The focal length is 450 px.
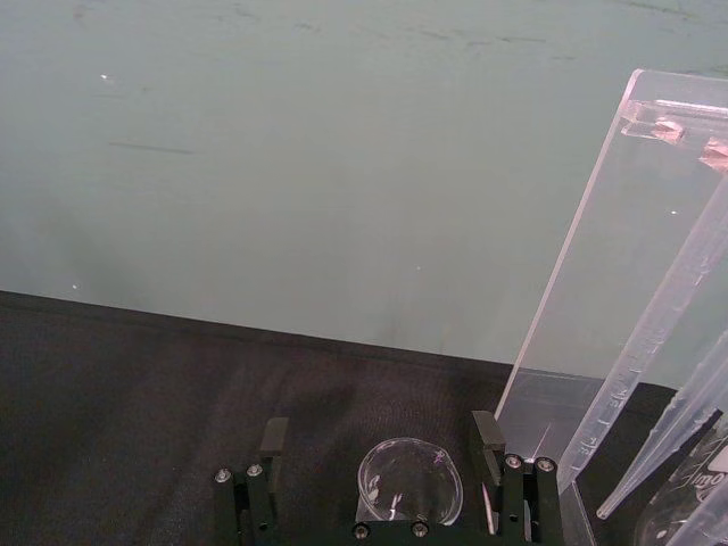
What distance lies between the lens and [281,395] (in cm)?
25.7

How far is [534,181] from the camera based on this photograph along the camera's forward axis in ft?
1.94

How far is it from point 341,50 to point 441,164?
0.19 m

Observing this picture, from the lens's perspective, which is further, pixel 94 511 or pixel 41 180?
pixel 41 180

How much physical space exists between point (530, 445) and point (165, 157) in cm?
59.9

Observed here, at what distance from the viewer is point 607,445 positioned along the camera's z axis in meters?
0.25

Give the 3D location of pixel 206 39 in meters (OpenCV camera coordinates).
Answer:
(-0.188, -0.284, 0.536)

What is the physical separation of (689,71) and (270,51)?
1.572 ft

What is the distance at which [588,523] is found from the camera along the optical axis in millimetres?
211

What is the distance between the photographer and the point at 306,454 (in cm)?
23.1

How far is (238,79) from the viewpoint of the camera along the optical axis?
0.56m

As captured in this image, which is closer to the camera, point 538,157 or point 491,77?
point 491,77

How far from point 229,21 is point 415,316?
50.4 cm

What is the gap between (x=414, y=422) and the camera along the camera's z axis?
252 millimetres

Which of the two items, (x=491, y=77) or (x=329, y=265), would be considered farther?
(x=329, y=265)

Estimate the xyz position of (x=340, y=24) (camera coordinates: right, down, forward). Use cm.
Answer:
(-2.5, -28.7, 51.1)

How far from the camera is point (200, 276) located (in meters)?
0.75

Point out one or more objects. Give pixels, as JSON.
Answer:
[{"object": "tall clear acrylic stand", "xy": [614, 286]}, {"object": "small glass beaker", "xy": [410, 484]}]
